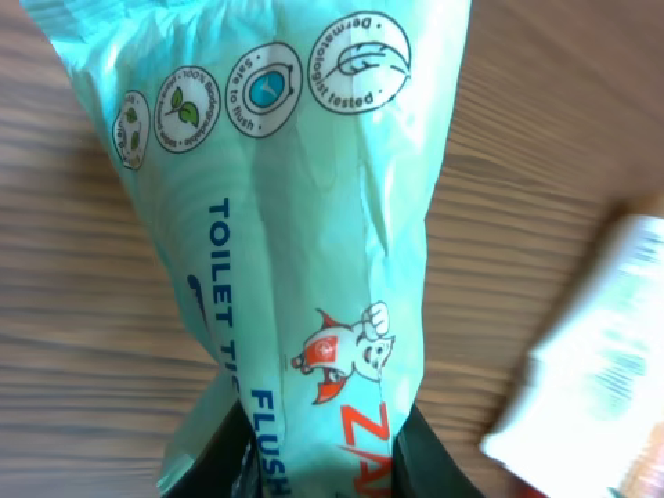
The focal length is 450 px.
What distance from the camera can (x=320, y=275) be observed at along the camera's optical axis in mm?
64

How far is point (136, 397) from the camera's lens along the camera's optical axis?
18.0 cm

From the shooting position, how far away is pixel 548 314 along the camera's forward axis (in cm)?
29.6

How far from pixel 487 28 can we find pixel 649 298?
0.19 metres

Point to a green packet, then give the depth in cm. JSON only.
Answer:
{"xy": [288, 237], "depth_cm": 6.4}

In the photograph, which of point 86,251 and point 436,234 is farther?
point 436,234

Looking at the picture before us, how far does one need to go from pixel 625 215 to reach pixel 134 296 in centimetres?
33.5

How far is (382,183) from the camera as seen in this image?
64 millimetres

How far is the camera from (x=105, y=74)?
7.7 cm

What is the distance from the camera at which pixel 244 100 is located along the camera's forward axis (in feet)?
0.22

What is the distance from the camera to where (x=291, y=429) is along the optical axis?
0.07m

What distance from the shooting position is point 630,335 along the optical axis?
272 mm

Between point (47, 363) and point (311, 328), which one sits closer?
point (311, 328)

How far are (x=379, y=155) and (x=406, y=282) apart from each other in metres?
0.02

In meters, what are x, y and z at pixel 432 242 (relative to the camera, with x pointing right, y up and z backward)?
(0.055, 0.003, -0.249)

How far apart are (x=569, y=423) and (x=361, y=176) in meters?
0.26

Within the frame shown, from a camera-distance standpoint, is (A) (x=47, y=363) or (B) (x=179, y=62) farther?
(A) (x=47, y=363)

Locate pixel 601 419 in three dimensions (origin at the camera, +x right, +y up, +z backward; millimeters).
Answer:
(160, -102, -267)
